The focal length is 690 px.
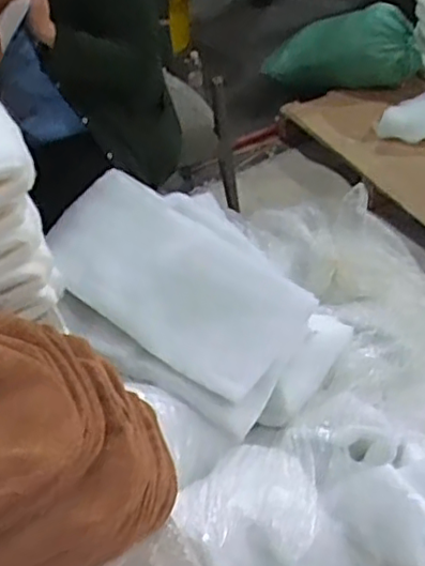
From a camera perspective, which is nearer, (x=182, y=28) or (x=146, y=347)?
(x=146, y=347)

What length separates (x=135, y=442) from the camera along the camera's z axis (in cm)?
71.0

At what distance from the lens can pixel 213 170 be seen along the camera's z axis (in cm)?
204.1

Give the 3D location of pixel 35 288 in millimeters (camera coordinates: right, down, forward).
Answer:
(-221, 7, 851)

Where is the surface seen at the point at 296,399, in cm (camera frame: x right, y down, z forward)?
(15.5, 21.7, 129.2)

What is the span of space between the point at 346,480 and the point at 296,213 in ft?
2.692

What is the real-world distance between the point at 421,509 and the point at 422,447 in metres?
0.184

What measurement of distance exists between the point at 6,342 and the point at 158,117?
111.0cm

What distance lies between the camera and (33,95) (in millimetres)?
1534

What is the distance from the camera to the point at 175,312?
1.300 meters

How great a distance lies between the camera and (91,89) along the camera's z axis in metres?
1.423

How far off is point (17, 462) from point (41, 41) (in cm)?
97.5

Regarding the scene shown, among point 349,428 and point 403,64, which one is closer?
point 349,428

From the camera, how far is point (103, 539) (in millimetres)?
644

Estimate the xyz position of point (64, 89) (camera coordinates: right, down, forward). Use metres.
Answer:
(-0.317, -0.415, 1.465)

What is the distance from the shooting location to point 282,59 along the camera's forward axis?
2.388 m

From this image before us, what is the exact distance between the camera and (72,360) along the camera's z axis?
700 mm

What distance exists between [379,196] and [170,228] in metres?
0.925

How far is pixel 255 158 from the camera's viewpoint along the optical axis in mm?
2357

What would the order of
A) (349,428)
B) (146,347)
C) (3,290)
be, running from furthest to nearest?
(146,347)
(349,428)
(3,290)

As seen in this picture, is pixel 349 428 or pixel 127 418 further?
pixel 349 428

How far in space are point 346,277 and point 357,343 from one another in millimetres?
261

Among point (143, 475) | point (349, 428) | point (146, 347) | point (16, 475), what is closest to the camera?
point (16, 475)
